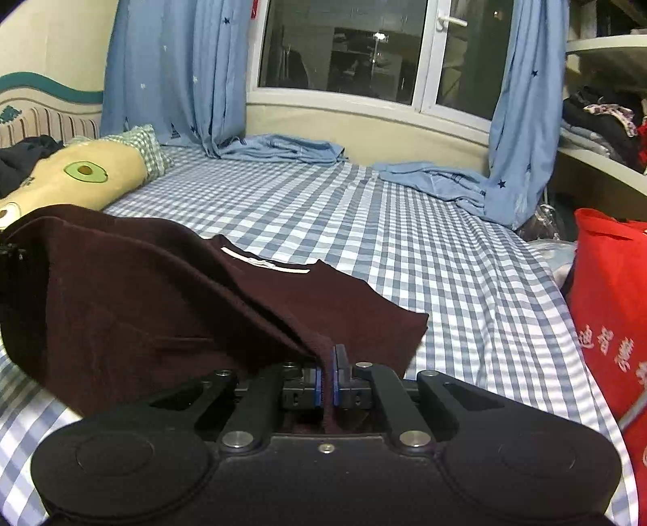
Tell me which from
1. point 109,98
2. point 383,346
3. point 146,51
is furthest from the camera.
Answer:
point 109,98

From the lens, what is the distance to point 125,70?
1.019 meters

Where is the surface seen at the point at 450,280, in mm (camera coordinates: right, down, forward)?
(248, 2, 574)

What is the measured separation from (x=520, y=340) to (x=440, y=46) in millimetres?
1249

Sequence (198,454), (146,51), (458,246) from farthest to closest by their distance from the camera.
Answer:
(146,51) > (458,246) > (198,454)

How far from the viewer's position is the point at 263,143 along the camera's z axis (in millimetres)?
1183

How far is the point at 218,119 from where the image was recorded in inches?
41.70

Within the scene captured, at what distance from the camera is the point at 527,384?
0.363 metres

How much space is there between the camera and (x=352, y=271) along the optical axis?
0.549 metres

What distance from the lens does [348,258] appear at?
58.9cm

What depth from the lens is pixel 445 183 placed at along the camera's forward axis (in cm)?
105.0

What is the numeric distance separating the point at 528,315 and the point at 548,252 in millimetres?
352

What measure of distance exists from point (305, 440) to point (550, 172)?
1.157m

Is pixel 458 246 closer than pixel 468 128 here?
Yes

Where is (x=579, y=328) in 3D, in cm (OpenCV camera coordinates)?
(48.5, 9.5, 42.5)

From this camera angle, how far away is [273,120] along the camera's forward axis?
3.952 ft

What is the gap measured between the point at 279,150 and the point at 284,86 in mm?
384

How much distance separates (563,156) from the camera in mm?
871

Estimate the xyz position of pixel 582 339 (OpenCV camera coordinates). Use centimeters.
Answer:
(48.1, 11.3, 41.0)

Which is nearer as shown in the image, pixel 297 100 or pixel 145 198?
pixel 145 198

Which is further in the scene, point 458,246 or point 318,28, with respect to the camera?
point 318,28

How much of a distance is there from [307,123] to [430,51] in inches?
26.04

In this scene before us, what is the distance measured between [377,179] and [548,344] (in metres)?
0.848
